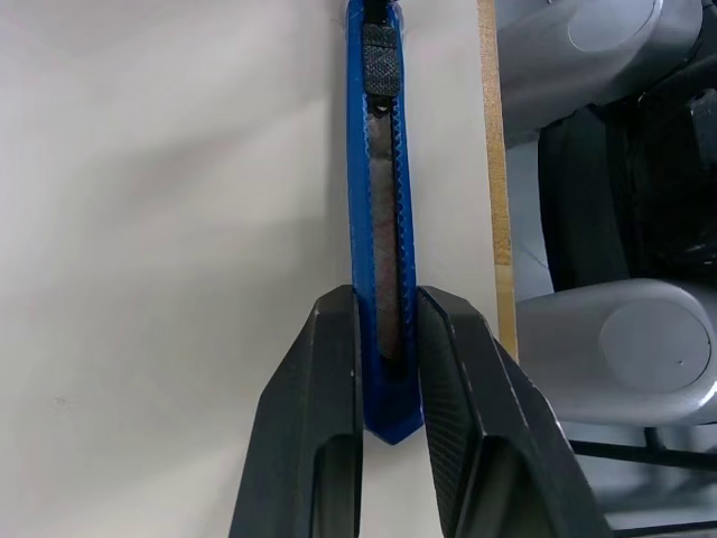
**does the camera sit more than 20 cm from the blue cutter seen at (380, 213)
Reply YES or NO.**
NO.

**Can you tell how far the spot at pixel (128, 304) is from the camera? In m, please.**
Approximately 0.105 m.

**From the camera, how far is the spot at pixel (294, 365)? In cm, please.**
Approximately 7.0 cm.

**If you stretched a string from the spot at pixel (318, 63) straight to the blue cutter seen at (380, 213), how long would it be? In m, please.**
Approximately 0.057 m.

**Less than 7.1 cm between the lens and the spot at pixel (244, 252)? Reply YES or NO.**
NO.

